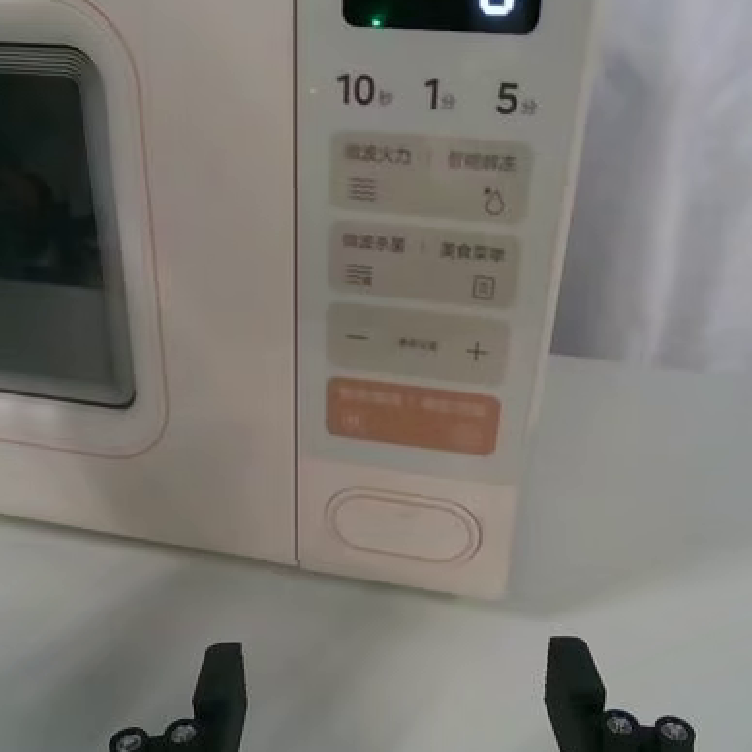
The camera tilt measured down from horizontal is 26°.
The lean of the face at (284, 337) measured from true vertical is 1°.
